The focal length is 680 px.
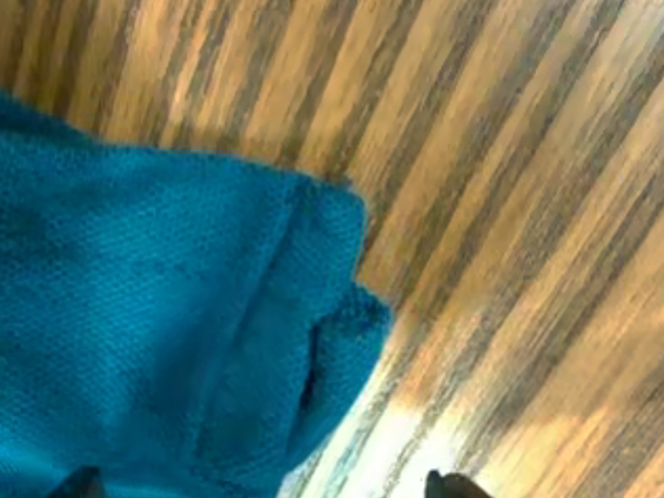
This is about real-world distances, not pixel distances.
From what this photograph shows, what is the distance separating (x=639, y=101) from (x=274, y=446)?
0.070m

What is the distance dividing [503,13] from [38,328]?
0.077 meters

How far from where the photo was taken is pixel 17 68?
0.091 m

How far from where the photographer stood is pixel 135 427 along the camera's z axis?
10.4 cm

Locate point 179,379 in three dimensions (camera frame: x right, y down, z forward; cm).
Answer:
(-2.3, 2.0, 10.2)

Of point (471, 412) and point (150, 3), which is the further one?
point (471, 412)

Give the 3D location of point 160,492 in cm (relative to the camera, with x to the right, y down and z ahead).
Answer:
(-2.8, 3.9, 10.7)

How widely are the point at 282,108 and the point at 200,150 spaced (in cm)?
1.3

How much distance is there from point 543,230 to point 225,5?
5.3 centimetres

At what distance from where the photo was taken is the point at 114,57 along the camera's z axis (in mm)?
90

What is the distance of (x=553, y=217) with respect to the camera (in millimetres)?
96

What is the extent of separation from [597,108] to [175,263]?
6.0 cm

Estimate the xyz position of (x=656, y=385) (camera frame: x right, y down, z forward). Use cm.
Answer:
(4.8, 2.0, 10.5)

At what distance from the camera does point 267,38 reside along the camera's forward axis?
0.089 meters

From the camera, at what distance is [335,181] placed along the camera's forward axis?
9.5 centimetres

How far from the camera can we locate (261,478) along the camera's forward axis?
0.345 ft

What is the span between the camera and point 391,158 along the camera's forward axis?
9.4 cm

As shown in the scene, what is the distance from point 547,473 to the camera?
0.366 ft

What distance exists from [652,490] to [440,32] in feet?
0.261
